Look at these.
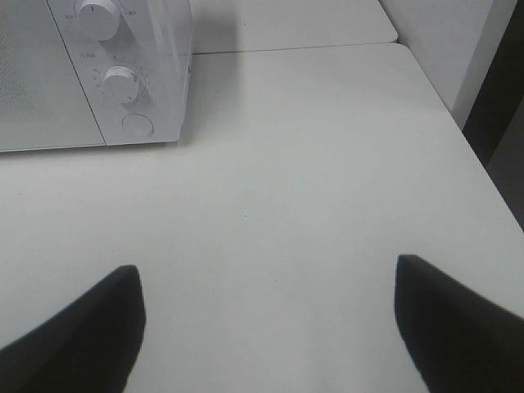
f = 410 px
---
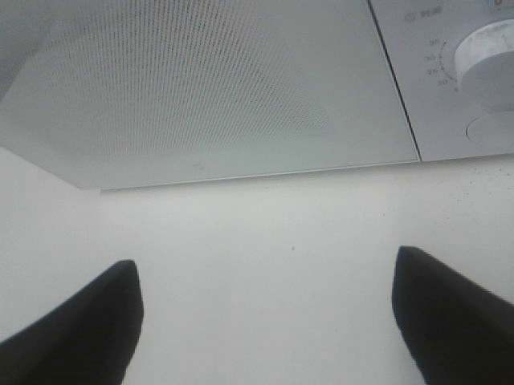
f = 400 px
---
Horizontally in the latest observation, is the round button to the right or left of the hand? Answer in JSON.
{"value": "right"}
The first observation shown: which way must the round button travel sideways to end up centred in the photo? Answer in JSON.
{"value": "right"}
